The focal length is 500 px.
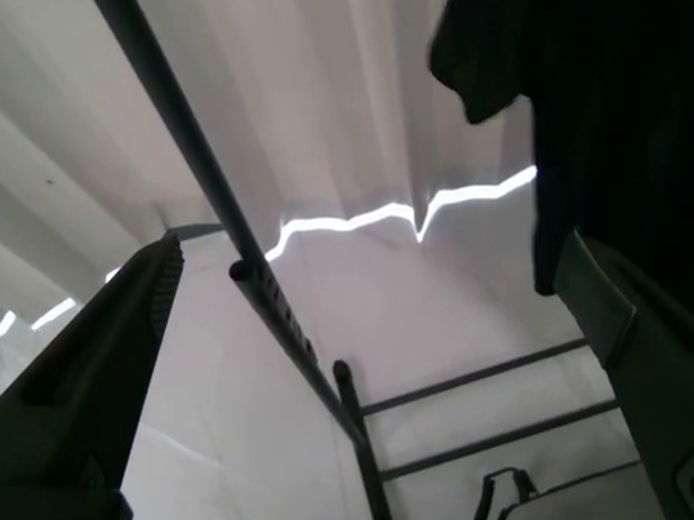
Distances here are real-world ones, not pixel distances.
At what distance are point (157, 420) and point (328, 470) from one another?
433mm

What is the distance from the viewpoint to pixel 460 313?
121.1cm

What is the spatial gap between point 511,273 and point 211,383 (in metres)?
0.784

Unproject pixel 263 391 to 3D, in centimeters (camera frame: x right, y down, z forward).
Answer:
(-19.7, 31.2, 118.1)

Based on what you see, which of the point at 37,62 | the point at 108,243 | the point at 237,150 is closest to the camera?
the point at 37,62

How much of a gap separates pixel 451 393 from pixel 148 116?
35.71 inches

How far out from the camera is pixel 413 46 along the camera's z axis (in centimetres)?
109.4

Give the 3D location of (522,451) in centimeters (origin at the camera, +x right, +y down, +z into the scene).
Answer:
(35.6, 39.0, 102.5)

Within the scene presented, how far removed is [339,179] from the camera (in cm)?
141.5

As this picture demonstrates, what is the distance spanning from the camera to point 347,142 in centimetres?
130.8

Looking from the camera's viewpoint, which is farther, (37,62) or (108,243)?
(108,243)

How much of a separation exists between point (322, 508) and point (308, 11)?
3.254 ft

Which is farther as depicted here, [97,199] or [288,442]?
[97,199]

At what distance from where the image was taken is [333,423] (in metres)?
1.113

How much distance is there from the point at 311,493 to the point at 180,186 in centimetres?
84.9

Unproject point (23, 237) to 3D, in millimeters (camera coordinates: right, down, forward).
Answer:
(-767, -53, 1160)

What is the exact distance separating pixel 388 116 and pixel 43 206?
2.878 ft

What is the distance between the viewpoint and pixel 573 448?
1016 millimetres

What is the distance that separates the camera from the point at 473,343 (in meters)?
1.165

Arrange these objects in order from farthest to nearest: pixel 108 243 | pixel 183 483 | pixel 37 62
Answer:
1. pixel 108 243
2. pixel 183 483
3. pixel 37 62

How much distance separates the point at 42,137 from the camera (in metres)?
1.065

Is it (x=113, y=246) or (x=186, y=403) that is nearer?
(x=186, y=403)

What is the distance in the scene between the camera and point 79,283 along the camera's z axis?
1345mm
